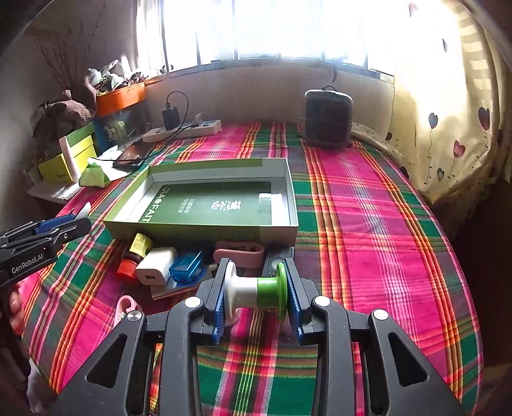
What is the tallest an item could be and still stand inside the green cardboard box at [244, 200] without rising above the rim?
1.3 in

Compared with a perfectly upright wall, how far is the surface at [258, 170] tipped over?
4°

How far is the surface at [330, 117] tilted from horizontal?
83°

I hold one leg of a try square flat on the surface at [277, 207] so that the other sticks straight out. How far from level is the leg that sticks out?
89°

